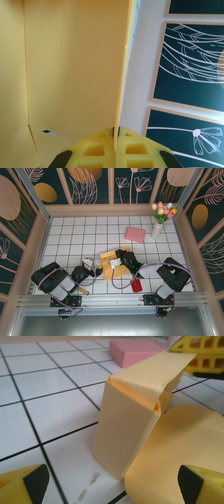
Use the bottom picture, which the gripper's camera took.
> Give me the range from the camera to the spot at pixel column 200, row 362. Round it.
14 centimeters
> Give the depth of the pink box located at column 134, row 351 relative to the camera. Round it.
35 centimeters
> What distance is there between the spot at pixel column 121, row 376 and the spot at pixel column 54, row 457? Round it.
12 centimeters
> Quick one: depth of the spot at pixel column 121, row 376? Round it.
10 centimeters
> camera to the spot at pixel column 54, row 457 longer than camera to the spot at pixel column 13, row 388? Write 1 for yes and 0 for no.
0
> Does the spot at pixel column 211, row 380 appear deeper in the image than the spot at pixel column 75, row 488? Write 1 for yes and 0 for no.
1
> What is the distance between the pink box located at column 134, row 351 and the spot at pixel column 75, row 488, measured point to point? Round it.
34 centimeters
